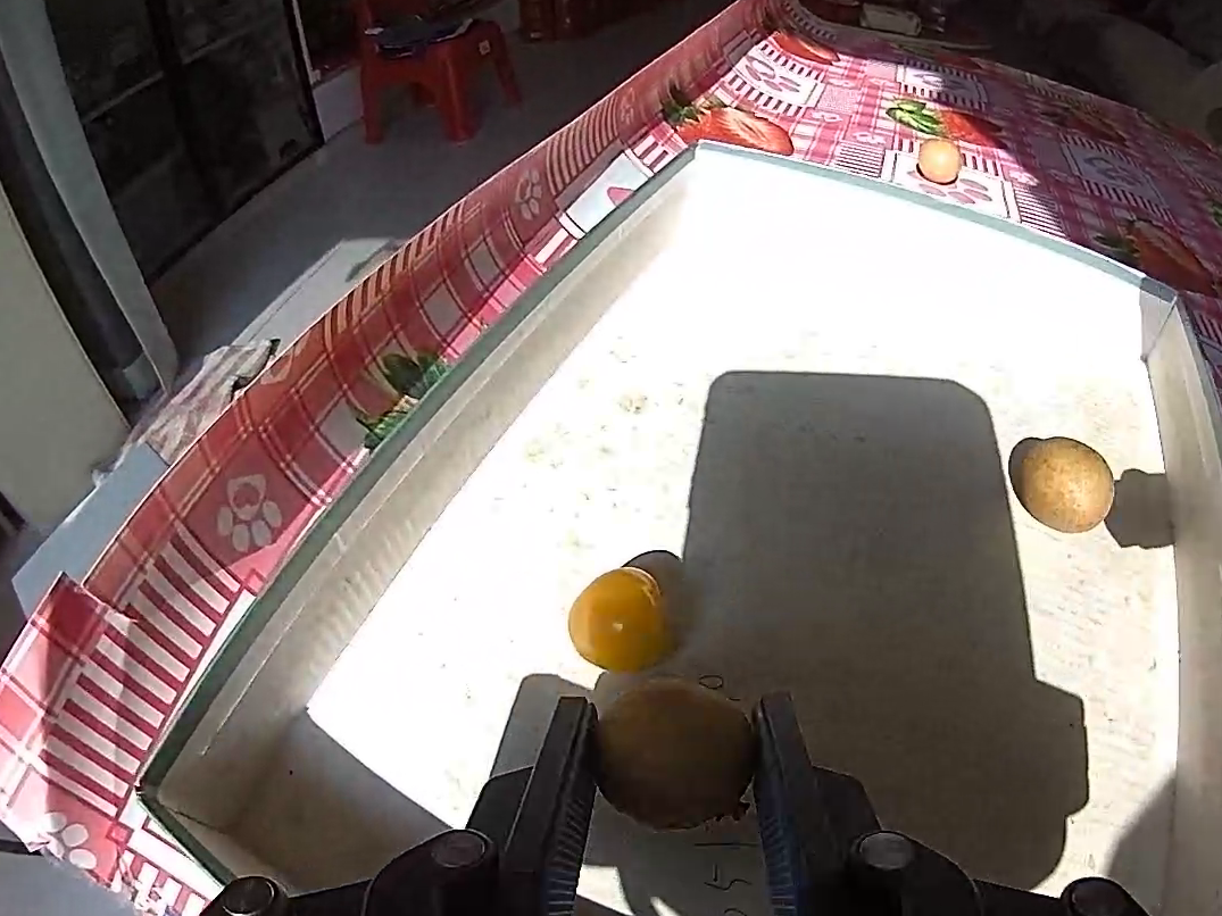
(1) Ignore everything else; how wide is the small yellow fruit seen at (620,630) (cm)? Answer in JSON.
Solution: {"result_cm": 2.0}
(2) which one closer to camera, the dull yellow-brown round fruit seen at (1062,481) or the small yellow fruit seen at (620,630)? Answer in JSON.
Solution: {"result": "small yellow fruit"}
